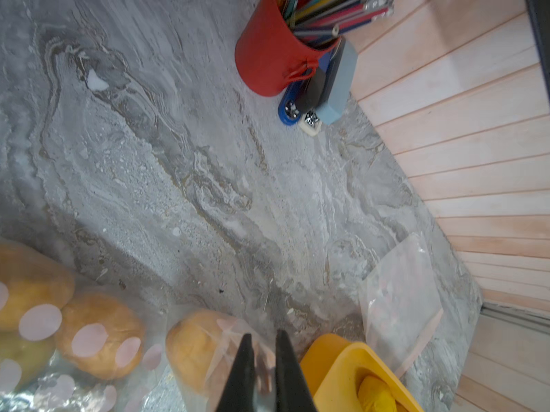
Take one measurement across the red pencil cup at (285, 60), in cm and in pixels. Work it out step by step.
Actual size: about 9.8 cm
Opposite edges: (243, 30), (309, 77)
Apparent size = sqrt((309 - 243)^2 + (77 - 30)^2) = 81 px
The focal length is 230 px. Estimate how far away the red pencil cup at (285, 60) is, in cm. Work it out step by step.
Depth = focal length * actual size / apparent size = 230 * 9.8 / 81 = 27.8 cm
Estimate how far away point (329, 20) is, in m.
0.236
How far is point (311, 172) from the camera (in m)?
0.390
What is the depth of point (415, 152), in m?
0.462
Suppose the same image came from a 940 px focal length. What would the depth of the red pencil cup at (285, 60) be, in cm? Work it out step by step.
Depth = focal length * actual size / apparent size = 940 * 9.8 / 81 = 113.7 cm
